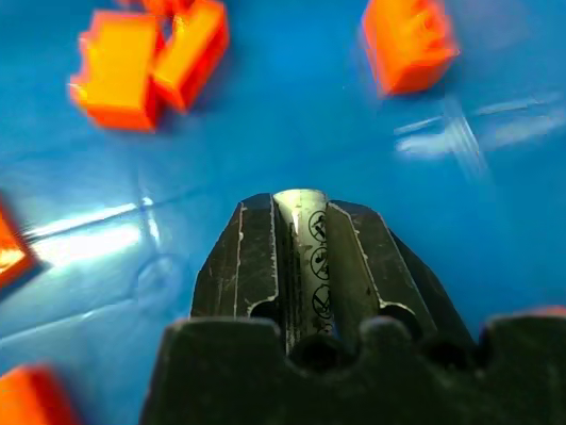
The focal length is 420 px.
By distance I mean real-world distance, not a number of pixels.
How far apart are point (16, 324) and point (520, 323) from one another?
0.115 m

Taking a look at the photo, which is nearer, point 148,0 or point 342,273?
point 342,273

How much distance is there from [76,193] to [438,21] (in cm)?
11.7

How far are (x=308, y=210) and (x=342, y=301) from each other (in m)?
0.032

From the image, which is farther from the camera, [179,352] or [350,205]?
[350,205]

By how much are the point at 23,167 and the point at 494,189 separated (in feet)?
0.465

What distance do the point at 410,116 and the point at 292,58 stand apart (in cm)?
4.3

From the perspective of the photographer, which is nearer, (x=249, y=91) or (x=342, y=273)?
(x=342, y=273)

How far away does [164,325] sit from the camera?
0.110 m

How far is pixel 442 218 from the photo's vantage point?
0.124 metres

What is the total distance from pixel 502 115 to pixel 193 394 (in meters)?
0.133

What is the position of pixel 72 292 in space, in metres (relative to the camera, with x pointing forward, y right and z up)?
(0.112, -0.057, -0.022)

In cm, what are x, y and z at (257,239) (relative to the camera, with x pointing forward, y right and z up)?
(9.0, -0.5, -0.6)

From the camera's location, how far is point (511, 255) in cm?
12.4

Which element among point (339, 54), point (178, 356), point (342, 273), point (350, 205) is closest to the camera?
point (178, 356)

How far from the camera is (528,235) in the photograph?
0.414ft

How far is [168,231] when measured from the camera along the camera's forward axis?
117mm

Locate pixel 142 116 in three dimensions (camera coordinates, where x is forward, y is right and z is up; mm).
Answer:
(118, -40, 27)

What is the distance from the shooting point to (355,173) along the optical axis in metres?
0.124

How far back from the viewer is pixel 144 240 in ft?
0.384

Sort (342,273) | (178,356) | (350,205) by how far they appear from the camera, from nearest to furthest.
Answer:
(178,356) < (342,273) < (350,205)

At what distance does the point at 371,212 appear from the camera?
0.105 metres

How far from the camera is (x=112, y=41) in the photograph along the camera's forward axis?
11.7 centimetres
